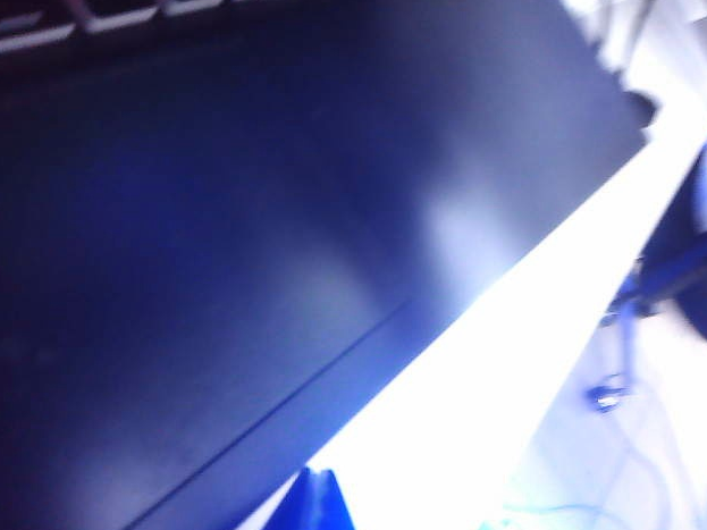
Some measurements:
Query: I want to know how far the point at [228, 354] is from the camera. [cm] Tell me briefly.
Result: 9.8 cm.
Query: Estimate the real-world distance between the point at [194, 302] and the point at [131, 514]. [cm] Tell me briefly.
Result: They're about 3.6 cm apart.
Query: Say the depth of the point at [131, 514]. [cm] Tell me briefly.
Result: It's about 8.3 cm away.
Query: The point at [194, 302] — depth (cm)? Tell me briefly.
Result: 9.7 cm or so.
